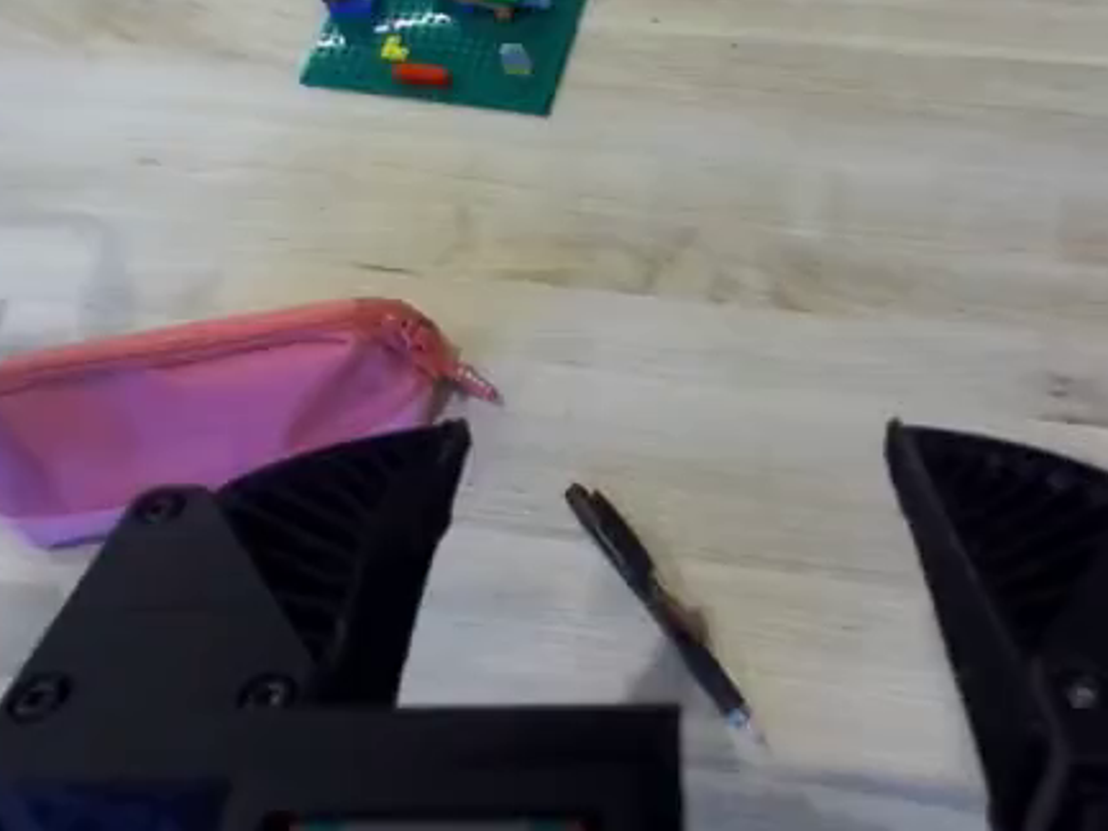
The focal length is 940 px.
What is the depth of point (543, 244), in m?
0.519
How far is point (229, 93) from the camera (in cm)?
57.9
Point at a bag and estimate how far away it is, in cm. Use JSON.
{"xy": [70, 425], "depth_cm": 40.9}
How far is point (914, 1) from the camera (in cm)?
57.4
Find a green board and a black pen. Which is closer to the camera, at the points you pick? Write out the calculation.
Green board: at (449, 34), depth ≈ 58.2 cm
Black pen: at (597, 515), depth ≈ 44.5 cm
Compare the depths: 44.5 < 58.2
Closer to the camera: black pen
